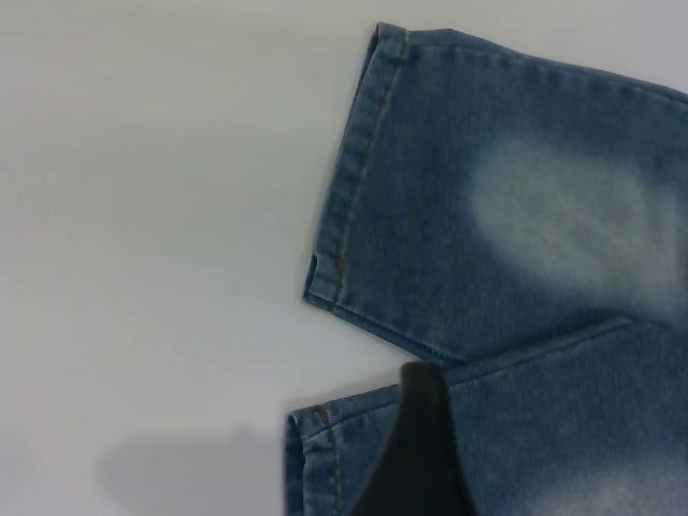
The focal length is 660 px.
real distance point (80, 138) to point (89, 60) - 51 mm
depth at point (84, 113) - 380 mm
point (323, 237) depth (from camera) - 384 mm
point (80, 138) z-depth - 374 mm
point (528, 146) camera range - 429 mm
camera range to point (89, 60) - 391 mm
